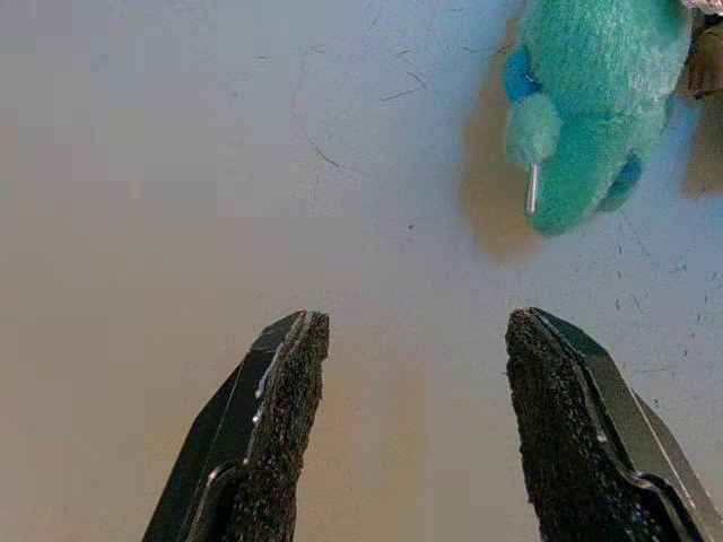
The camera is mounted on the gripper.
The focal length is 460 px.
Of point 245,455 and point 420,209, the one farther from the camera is point 420,209.
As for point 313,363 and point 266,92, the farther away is point 266,92.
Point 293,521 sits 3.7 in from the camera.
